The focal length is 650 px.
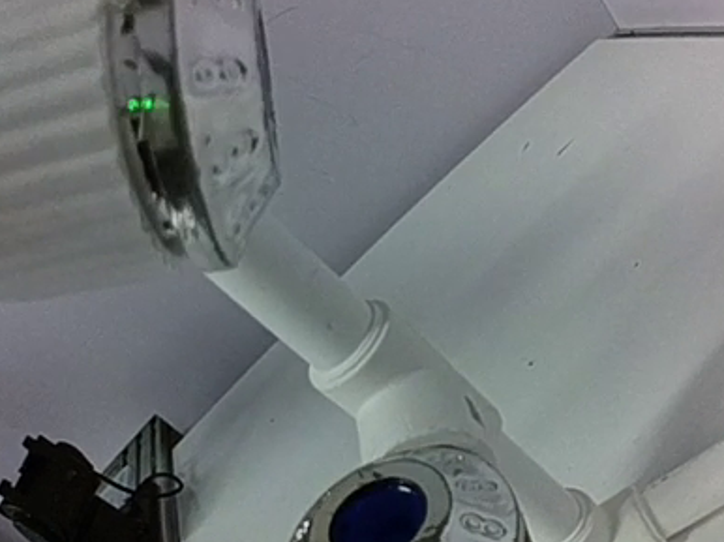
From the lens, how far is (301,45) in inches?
26.23

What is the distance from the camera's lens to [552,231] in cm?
49.9

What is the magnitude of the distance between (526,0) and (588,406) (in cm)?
54.7

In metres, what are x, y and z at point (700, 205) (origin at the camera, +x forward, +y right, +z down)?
(0.396, 0.227, -0.049)

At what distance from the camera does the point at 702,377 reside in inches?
11.79

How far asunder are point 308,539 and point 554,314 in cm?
36.3

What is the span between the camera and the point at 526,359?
0.410m

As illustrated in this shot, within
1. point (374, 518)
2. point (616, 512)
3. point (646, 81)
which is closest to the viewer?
point (374, 518)

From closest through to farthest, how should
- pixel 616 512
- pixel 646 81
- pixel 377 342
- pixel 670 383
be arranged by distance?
1. pixel 377 342
2. pixel 616 512
3. pixel 670 383
4. pixel 646 81

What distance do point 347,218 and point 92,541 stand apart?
43.1 centimetres

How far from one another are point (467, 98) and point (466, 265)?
262mm

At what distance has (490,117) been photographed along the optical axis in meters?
0.739

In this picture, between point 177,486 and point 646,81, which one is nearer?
point 646,81

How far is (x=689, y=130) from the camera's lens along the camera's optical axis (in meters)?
0.466

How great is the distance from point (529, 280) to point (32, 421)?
1.951ft

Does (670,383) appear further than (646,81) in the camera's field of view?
No

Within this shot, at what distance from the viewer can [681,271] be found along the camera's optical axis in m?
0.366

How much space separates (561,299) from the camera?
42.9 cm

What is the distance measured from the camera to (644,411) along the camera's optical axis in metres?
0.311

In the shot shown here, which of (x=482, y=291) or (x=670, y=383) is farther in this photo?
(x=482, y=291)

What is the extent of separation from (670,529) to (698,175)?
276mm

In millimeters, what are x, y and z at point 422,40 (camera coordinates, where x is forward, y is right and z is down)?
(696, 64, -260)

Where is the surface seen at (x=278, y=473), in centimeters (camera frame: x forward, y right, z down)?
(52.1, -7.2, 16.8)
